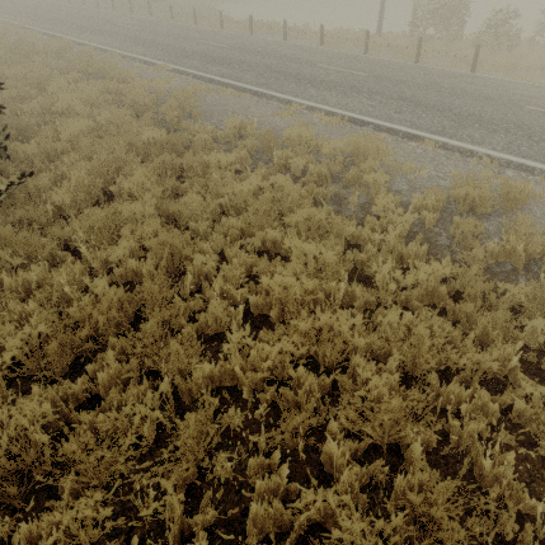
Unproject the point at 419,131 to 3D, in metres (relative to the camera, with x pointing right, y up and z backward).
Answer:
(3.48, 3.33, -8.98)

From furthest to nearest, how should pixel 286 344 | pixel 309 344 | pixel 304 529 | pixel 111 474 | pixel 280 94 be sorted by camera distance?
pixel 280 94 > pixel 309 344 > pixel 286 344 > pixel 111 474 > pixel 304 529

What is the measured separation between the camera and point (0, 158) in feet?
24.0

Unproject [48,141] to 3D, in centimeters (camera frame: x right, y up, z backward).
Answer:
(-431, 258, -809)

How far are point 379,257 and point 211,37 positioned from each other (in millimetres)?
18508

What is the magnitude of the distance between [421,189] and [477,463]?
4863 mm

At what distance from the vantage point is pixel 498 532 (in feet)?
10.3

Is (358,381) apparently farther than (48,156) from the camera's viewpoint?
No

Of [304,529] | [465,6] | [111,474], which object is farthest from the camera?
[465,6]

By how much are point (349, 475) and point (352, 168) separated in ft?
18.5

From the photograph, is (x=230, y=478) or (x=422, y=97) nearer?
(x=230, y=478)

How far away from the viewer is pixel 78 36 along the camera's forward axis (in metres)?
19.6

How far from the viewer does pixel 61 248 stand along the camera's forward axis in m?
6.18

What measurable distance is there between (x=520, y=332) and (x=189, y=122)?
27.0ft

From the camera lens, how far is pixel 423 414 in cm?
370

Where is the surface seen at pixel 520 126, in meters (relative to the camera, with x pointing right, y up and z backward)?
(5.96, 3.50, -8.92)

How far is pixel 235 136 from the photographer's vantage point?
9.06 metres

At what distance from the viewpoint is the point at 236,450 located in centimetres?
366

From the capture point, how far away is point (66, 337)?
4615mm

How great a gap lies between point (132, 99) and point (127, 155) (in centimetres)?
372

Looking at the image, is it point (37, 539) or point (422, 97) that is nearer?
point (37, 539)
